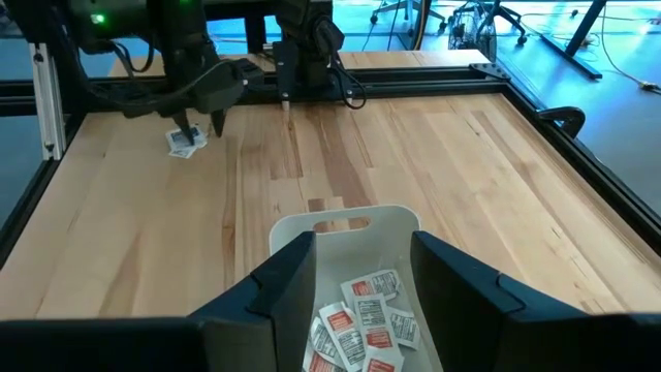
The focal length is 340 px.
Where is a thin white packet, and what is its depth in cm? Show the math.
Pixel: (338, 318)
Edge pixels: (333, 342), (357, 331)
Size in pixels = √((357 − 333)² + (342 − 331)²) = 26 px
Real size ≈ 2.4 cm
Distance = focal length × real size ÷ size in pixels = 340 × 2.4 ÷ 26 = 31.4 cm
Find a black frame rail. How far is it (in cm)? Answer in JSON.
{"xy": [476, 79], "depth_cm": 65.7}
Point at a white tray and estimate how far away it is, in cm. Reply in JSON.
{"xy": [356, 252], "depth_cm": 35.5}
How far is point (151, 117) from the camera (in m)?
0.52
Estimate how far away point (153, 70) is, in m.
0.61
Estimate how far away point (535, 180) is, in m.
0.48
